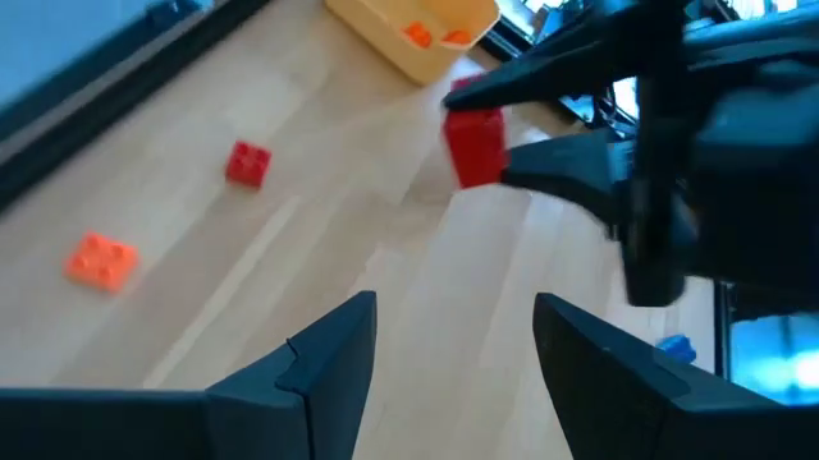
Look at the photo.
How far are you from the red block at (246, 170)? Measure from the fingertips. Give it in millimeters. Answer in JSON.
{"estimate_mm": 313}
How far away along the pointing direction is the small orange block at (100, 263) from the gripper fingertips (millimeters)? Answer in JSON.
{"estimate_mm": 172}
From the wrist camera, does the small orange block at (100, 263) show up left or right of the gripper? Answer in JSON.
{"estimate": "left"}
